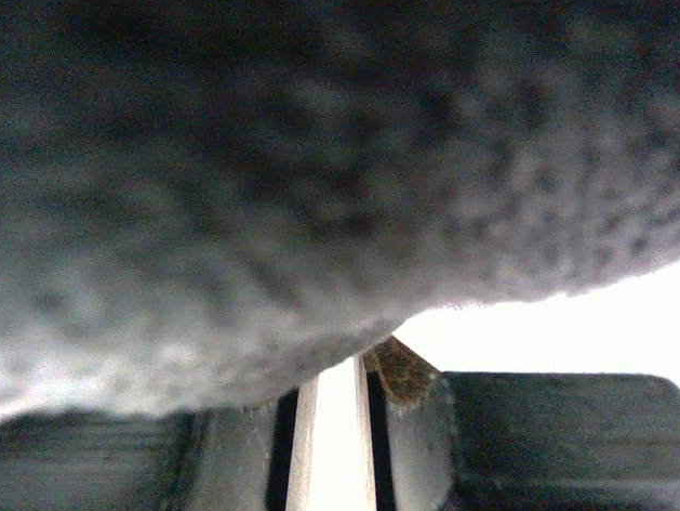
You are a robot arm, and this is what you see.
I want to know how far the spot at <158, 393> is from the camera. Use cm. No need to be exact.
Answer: 3 cm.
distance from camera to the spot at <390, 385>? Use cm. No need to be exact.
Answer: 7 cm.
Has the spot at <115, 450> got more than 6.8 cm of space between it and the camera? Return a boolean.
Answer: False
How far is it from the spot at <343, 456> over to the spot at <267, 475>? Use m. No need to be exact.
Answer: 0.14 m.
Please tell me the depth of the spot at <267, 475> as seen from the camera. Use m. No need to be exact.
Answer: 0.06 m.
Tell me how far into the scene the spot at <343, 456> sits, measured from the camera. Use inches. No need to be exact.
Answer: 8 in.
